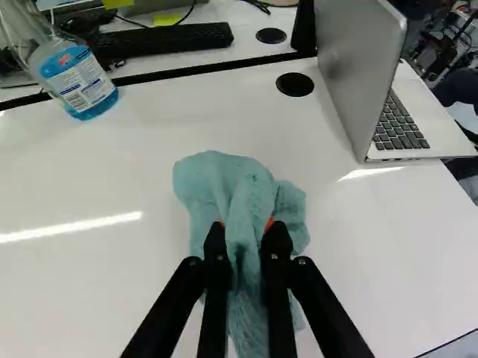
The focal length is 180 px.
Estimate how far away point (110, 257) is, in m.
0.250
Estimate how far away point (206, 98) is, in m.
0.399
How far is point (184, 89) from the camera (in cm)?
41.3
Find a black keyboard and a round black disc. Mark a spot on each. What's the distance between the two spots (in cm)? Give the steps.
Black keyboard: at (164, 42), depth ≈ 45.3 cm
Round black disc: at (295, 84), depth ≈ 41.5 cm
Difference in the image plane ≈ 35.0 cm
Depth difference = 45.3 - 41.5 = 3.8 cm
Total distance = sqrt(difference in the image plane^2 + depth difference^2) = sqrt(35.0^2 + 3.8^2) = 35.2 cm
